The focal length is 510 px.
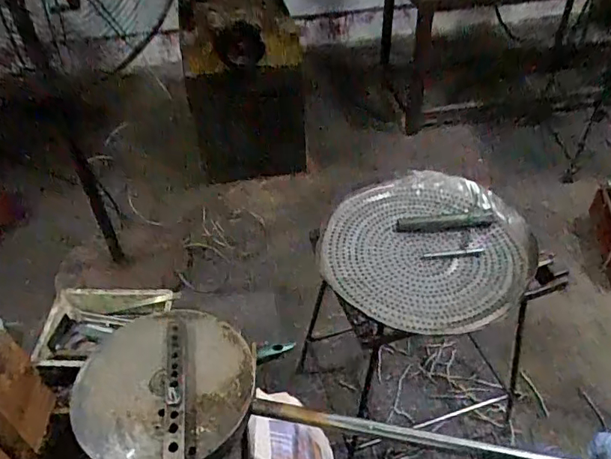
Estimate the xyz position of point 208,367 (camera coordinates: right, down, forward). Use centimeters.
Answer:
(-10.6, 15.1, 55.7)

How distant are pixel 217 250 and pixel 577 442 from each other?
47.37 inches

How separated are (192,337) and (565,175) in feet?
6.270

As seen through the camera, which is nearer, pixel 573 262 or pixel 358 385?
pixel 358 385

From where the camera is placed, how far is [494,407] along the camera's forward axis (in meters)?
1.371

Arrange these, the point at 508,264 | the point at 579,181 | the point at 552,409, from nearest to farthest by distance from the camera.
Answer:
the point at 508,264 < the point at 552,409 < the point at 579,181

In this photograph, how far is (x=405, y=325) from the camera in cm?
82.1

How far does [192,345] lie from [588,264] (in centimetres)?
159.0

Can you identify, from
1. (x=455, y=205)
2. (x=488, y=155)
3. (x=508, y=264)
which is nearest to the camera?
(x=508, y=264)

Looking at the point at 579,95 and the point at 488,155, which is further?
the point at 579,95

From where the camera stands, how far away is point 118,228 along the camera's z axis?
1.753m

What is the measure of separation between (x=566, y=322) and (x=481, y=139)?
67.9 centimetres

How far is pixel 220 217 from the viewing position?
5.532ft

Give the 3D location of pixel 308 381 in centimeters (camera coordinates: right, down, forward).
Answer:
(1.0, 46.6, 156.3)

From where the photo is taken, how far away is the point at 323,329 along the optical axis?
151.4 cm

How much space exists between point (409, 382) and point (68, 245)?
125.8cm

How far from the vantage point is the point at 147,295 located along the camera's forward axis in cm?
75.3

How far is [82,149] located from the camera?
1.576m

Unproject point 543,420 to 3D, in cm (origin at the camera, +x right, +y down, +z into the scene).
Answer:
(65.9, 52.6, 140.5)

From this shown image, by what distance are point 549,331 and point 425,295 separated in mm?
954

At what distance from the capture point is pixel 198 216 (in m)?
1.683

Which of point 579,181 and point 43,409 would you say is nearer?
point 43,409

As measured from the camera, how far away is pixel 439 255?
940mm
